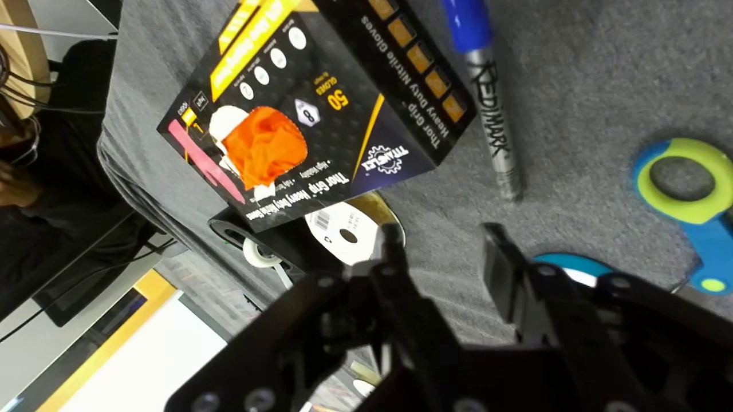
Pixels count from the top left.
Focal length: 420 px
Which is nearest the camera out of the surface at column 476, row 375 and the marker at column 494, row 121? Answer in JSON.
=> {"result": "surface at column 476, row 375"}
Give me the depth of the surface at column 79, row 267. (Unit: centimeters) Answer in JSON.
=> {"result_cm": 108.3}
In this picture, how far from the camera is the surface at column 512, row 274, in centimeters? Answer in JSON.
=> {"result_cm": 13.8}
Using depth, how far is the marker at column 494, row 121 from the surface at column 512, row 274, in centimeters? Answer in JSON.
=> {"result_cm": 12.7}
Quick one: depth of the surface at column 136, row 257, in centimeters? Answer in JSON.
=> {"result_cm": 117.2}
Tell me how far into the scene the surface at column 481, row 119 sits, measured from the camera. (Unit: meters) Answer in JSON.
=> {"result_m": 0.262}
